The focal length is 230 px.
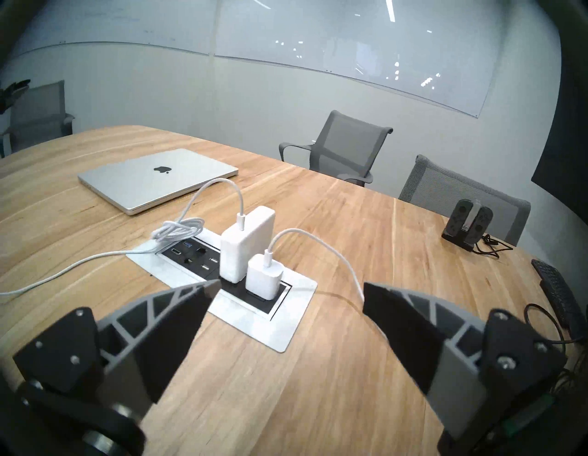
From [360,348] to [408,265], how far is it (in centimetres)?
22.6

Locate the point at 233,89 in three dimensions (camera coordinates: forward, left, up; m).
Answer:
(2.530, 0.683, 1.581)

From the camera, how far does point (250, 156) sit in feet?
2.537

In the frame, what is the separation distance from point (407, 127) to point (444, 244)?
74.62 inches

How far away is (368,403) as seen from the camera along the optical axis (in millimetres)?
191

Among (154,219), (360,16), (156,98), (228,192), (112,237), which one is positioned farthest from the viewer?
(156,98)

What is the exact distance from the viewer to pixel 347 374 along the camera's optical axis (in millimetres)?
215

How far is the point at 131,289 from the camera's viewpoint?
24.4 cm

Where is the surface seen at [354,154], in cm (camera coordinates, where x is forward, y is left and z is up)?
(122.2, -35.5, 38.1)

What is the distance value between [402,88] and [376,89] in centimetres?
23.8

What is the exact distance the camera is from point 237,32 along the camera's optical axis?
2.235 meters

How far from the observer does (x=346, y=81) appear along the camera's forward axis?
6.684ft

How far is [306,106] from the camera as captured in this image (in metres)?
2.283

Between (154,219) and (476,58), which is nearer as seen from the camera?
(154,219)

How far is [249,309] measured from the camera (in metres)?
0.260

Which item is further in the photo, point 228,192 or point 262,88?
point 262,88

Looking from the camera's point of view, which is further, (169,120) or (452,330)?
(169,120)

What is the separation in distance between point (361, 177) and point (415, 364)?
1.165 meters

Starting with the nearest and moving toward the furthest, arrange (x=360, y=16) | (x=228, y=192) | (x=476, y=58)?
(x=228, y=192)
(x=476, y=58)
(x=360, y=16)

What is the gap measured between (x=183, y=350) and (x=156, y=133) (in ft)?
3.179

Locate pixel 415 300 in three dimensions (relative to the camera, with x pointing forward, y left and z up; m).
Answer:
(0.079, -0.046, -0.029)

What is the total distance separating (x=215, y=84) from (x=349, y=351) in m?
3.154

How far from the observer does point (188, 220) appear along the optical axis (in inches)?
11.56
